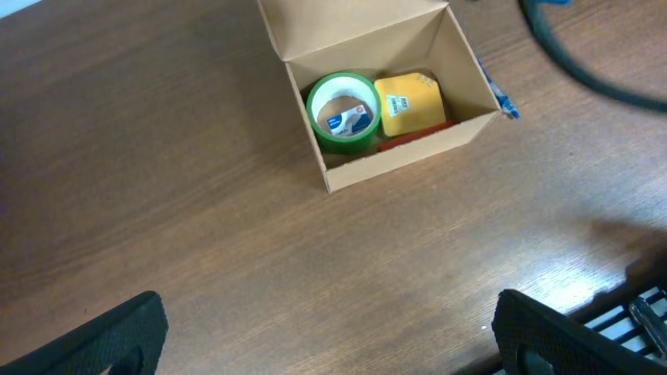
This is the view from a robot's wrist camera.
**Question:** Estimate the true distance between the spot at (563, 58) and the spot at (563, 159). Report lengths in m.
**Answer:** 0.143 metres

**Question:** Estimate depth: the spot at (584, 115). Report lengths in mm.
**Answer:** 435 millimetres

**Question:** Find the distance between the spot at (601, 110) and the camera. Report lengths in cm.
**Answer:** 43.5 centimetres

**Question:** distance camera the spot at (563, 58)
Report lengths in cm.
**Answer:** 45.2 centimetres

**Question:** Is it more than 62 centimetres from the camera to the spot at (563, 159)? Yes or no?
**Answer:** no

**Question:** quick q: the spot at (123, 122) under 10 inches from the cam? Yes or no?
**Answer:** no

